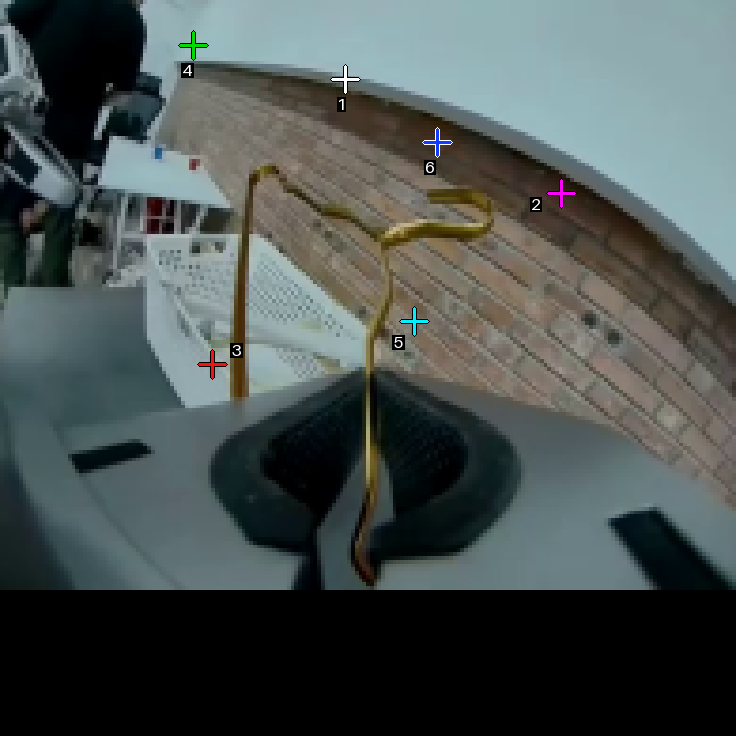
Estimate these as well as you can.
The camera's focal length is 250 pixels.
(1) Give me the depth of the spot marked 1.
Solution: 570 millimeters
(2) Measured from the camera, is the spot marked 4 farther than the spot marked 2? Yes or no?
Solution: yes
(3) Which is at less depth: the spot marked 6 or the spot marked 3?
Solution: the spot marked 3
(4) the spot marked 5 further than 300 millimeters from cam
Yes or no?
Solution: yes
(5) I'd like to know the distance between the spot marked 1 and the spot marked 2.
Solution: 676 millimeters
